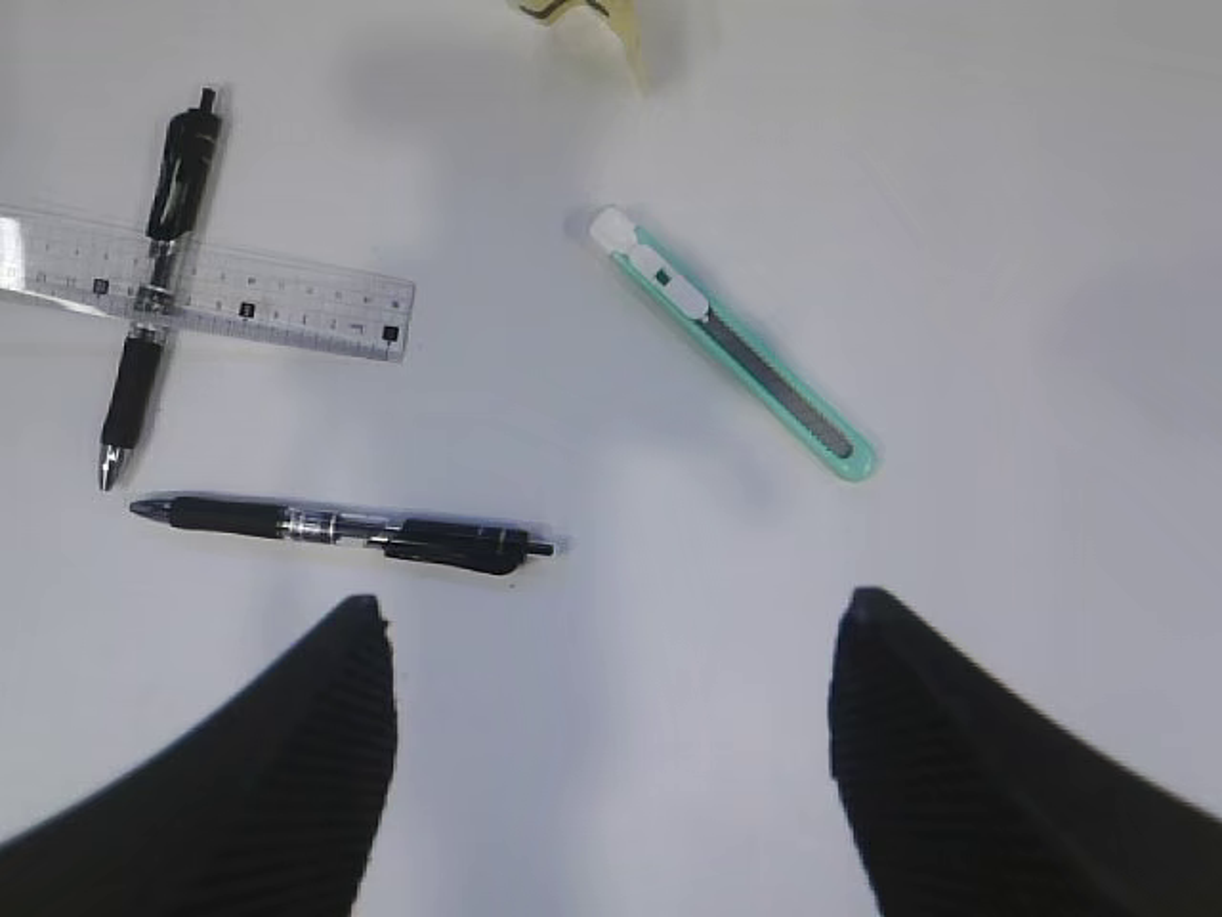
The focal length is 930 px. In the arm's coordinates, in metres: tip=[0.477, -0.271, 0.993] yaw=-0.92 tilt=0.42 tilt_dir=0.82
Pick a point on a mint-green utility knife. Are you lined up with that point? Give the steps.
Mint-green utility knife: pixel (634, 249)
Where the gripper would land: (639, 489)
Gap right in the image ≈ -0.001 m
Gap up in the image ≈ 0.083 m
Image right, in the arm's axes = (cos(yaw), sin(yaw)) = (cos(-0.92), sin(-0.92)) = (0.606, -0.796)
Image up, in the arm's axes = (-sin(yaw), cos(yaw)) = (0.796, 0.606)
Move = gap right × image right + gap up × image up = -0.001 × (0.606, -0.796) + 0.083 × (0.796, 0.606) = (0.065, 0.051) m
Goal = tip + move = (0.477, -0.271) + (0.065, 0.051) = (0.542, -0.220) m
Distance to move = √(0.065² + 0.051²) = 0.083 m
Lined up (within 0.02 m)? 0.083 ≥ 0.02, so no
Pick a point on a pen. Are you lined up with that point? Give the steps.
Pen: pixel (485, 549)
Where the gripper would land: (639, 489)
Gap right in the image ≈ -0.051 m
Gap up in the image ≈ -0.019 m
Image right, in the arm's axes = (cos(yaw), sin(yaw)) = (cos(-0.92), sin(-0.92)) = (0.606, -0.796)
Image up, in the arm's axes = (-sin(yaw), cos(yaw)) = (0.796, 0.606)
Move = gap right × image right + gap up × image up = -0.051 × (0.606, -0.796) + (-0.019) × (0.796, 0.606) = (-0.046, 0.029) m
Goal = tip + move = (0.477, -0.271) + (-0.046, 0.029) = (0.431, -0.242) m
Distance to move = √((-0.046)² + 0.029²) = 0.054 m
Lined up (within 0.02 m)? 0.054 ≥ 0.02, so no
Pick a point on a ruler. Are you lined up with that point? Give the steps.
Ruler: pixel (65, 262)
Where the gripper would land: (639, 489)
Gap right in the image ≈ -0.207 m
Gap up in the image ≈ 0.082 m
Image right, in the arm's axes = (cos(yaw), sin(yaw)) = (cos(-0.92), sin(-0.92)) = (0.606, -0.796)
Image up, in the arm's axes = (-sin(yaw), cos(yaw)) = (0.796, 0.606)
Move = gap right × image right + gap up × image up = -0.207 × (0.606, -0.796) + 0.082 × (0.796, 0.606) = (-0.060, 0.214) m
Goal = tip + move = (0.477, -0.271) + (-0.060, 0.214) = (0.417, -0.057) m
Distance to move = √((-0.060)² + 0.214²) = 0.222 m
Lined up (within 0.02 m)? 0.222 ≥ 0.02, so no
